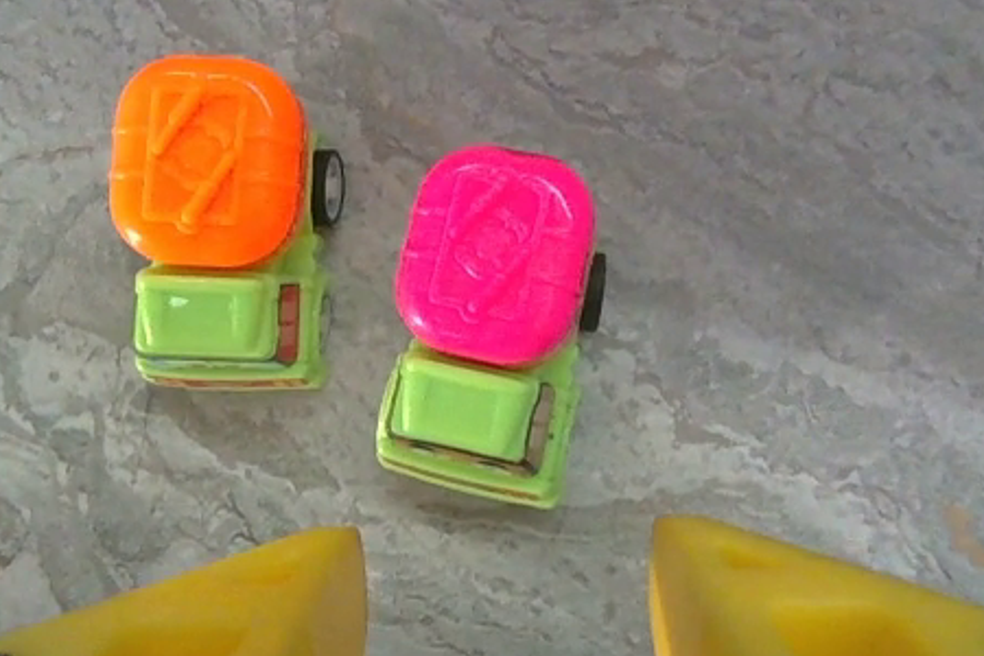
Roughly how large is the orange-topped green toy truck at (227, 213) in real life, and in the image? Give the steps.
True size ≈ 5.1 cm
Opposite edges: (227, 57), (227, 388)
Size in the image = 388 − 57 = 331 px
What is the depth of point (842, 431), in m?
0.140
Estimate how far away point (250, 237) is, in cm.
11.5
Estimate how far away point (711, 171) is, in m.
0.145
